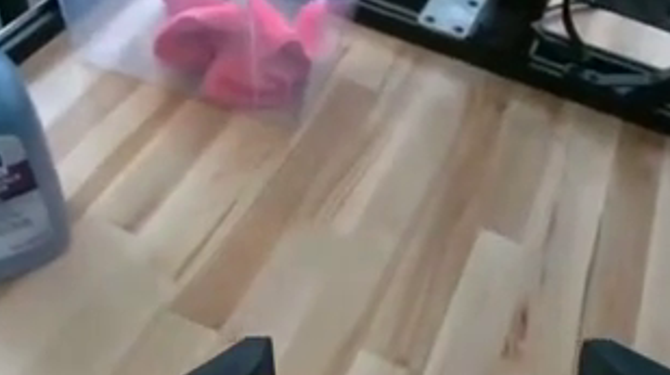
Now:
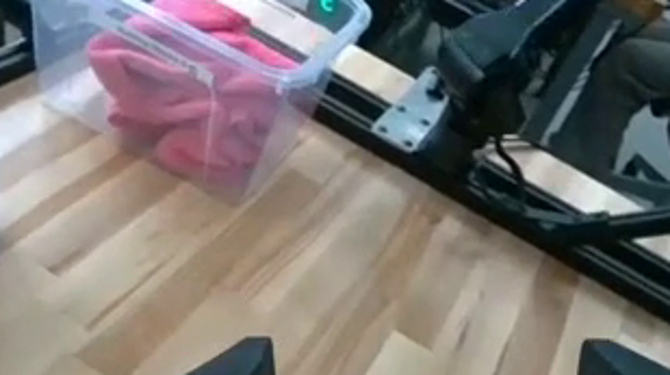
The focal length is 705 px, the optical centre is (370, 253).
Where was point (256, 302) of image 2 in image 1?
[336, 223]
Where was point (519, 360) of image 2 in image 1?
[615, 238]
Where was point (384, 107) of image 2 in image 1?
out of view
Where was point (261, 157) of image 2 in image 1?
[310, 73]
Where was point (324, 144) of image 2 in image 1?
[371, 46]
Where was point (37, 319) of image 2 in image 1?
[125, 280]
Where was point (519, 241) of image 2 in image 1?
[592, 112]
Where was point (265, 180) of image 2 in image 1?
[318, 97]
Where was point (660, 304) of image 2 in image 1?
out of view
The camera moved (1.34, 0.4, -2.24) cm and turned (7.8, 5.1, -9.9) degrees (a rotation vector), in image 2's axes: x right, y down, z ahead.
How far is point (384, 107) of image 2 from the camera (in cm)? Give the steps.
Match in image 1: out of view, so can't triangulate
Depth ≈ 79.0 cm
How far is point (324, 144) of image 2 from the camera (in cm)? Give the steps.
Match in image 1: (371, 46)
Lens distortion: small
Without the rotation = (371, 46) rotated by (-7.8, -5.1, 9.9) degrees = (336, 144)
Shift in x = 336 - 324 = 12 px
Pixels from centre = 336 - 370 = -34 px
Depth = (focal length × move right - pixels from centre × move ahead) / shift = (705 × 1.34 - (-34) × (-2.24)) / 12 = (944.7 - 76.16) / 12 = 868.54 / 12 = 72.4 cm
